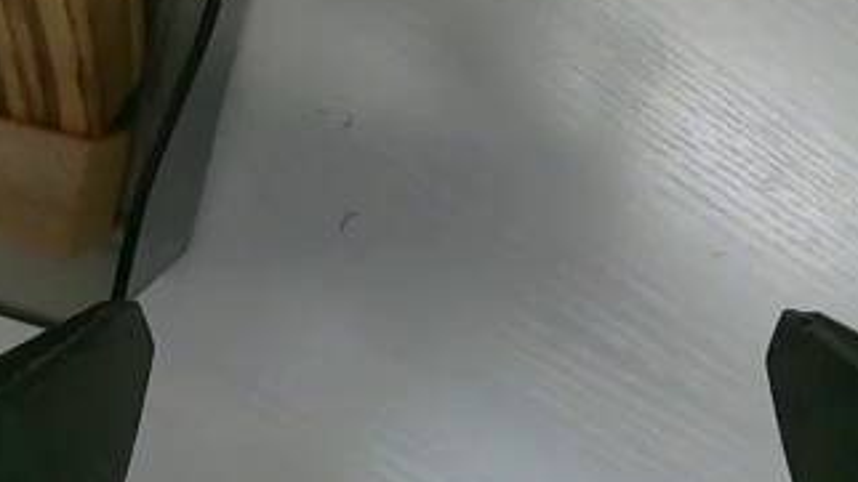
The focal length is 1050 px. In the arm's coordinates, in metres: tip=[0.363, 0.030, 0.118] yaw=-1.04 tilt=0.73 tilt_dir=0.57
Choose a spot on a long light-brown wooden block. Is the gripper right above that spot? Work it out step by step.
Long light-brown wooden block: pixel (38, 187)
Spot straight below the gripper: (469, 202)
Offset right in the image: about -0.100 m
Offset up in the image: about 0.009 m
Image right, in the arm's axes = (cos(yaw), sin(yaw)) = (cos(-1.04), sin(-1.04)) = (0.506, -0.862)
Image up, in the arm's axes = (-sin(yaw), cos(yaw)) = (0.862, 0.506)
Move = offset right * image right + offset up * image up = -0.100 * (0.506, -0.862) + 0.009 * (0.862, 0.506) = (-0.043, 0.091) m
Goal = tip + move = (0.363, 0.030) + (-0.043, 0.091) = (0.320, 0.121) m
Length of the move = sqrt((-0.043)^2 + 0.091^2) = 0.101 m
Lined up (within 0.02 m)? 0.101 >= 0.02, so no
